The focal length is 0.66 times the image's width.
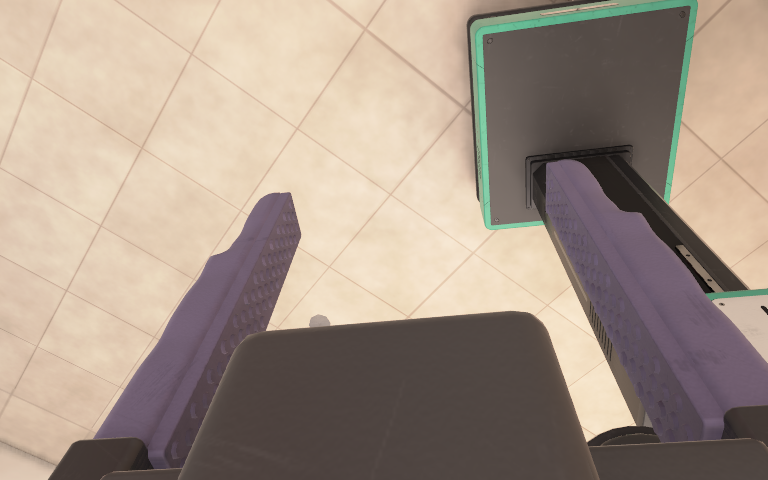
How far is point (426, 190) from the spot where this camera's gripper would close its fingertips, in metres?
1.232

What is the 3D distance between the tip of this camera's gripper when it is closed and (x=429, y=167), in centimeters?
120.6

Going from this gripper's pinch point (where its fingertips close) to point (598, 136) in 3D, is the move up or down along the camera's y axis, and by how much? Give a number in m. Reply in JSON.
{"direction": "up", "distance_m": 0.197}

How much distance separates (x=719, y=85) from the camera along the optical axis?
1215mm

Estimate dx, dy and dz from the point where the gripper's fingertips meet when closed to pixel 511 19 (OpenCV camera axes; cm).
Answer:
(23.1, -40.5, 80.8)

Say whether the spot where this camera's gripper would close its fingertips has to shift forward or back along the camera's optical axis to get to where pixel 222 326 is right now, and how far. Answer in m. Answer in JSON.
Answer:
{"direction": "back", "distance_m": 0.059}

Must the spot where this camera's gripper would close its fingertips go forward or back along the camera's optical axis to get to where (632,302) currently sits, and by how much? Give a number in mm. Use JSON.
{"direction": "back", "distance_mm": 71}

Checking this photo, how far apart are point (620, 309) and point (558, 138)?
3.355 ft

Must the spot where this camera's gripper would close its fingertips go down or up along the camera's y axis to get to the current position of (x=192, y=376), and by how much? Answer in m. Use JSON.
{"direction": "down", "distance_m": 0.038}

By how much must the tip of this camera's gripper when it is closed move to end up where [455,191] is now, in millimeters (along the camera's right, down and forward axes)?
(182, -118, 1219)

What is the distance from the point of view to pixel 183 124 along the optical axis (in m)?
1.329

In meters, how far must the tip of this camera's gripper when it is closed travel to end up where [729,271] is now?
0.673

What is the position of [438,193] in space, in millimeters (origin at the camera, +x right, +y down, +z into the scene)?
(147, -126, 1392)

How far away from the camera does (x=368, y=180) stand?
138.3 cm

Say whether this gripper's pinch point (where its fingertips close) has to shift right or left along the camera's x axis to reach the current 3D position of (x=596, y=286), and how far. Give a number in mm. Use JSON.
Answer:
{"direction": "right", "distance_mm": 38}

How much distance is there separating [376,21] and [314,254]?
66.3 cm

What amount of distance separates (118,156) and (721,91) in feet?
5.016

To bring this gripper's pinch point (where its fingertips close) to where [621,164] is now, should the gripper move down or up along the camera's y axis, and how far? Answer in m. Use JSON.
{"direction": "up", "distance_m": 0.134}

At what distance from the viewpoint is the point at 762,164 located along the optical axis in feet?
4.286

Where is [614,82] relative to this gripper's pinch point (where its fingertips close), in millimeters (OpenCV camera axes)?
(432, -290, 822)
